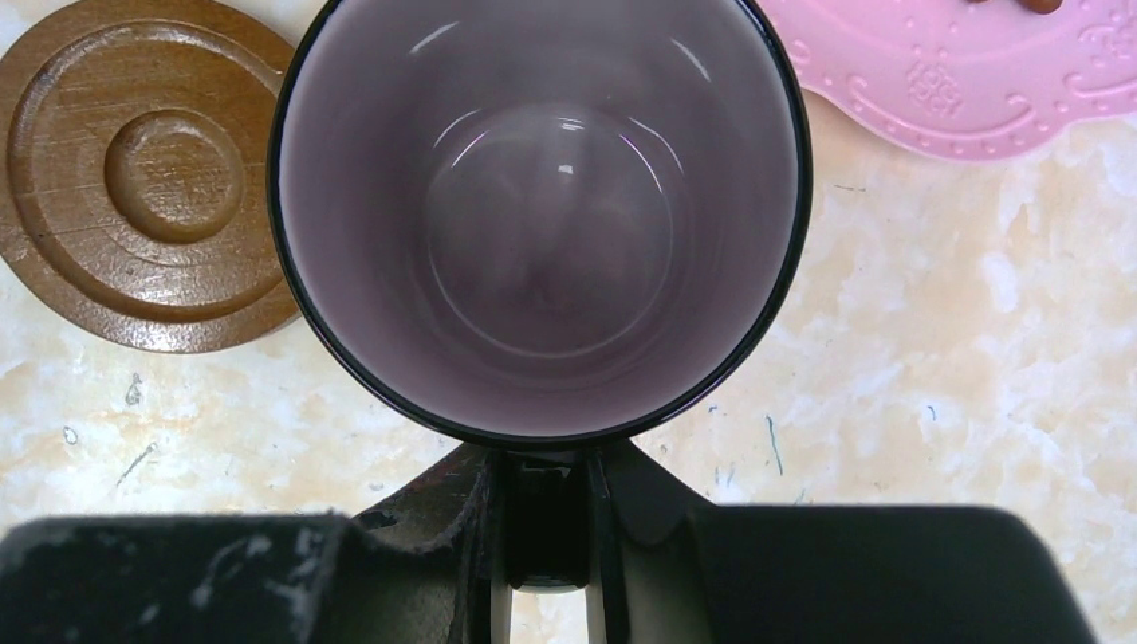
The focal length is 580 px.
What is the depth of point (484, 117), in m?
0.129
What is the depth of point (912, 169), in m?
0.215
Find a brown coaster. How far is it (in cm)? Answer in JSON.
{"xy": [140, 79], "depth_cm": 17.3}
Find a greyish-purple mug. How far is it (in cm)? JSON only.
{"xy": [542, 173], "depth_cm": 13.7}
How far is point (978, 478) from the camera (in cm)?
23.3
